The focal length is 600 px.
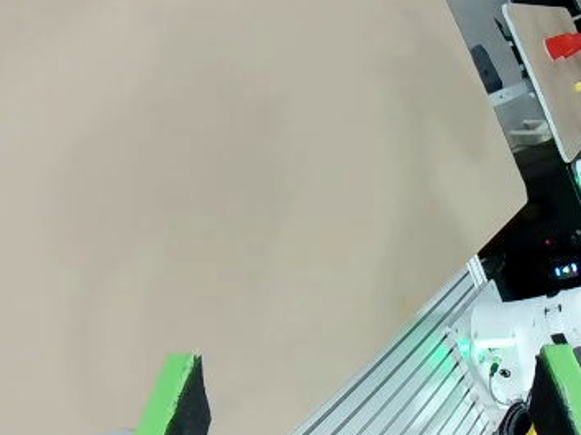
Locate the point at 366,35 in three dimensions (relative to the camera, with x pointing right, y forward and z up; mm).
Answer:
(112, 868, 276)

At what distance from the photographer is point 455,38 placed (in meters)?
1.138

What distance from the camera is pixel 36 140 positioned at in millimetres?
445

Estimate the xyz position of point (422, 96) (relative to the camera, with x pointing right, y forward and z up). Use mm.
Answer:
(214, 943, 199)

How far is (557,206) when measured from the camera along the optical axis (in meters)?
2.076

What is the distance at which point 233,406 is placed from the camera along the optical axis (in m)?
0.511

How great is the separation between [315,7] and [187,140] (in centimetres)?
33.7

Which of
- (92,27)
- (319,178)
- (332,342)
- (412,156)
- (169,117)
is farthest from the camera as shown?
(412,156)

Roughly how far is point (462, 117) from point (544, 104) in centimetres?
103.5

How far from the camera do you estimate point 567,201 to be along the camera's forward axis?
201.5 centimetres

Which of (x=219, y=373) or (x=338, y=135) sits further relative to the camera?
(x=338, y=135)

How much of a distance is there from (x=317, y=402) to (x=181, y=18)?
0.419 metres

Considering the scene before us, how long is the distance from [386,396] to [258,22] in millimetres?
573

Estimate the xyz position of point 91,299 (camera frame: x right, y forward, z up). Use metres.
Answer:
(-0.156, 0.445, -0.064)

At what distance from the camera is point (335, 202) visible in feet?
2.293

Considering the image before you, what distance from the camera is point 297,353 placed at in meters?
0.585

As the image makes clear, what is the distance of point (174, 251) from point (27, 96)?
18.3 centimetres

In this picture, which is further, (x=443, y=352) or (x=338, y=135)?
(x=443, y=352)

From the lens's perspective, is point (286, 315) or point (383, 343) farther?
point (383, 343)

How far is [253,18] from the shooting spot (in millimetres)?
681

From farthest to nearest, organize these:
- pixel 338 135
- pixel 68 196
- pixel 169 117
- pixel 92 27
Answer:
pixel 338 135
pixel 169 117
pixel 92 27
pixel 68 196

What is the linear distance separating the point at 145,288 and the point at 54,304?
0.276 ft

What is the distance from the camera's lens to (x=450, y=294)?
1.099 m
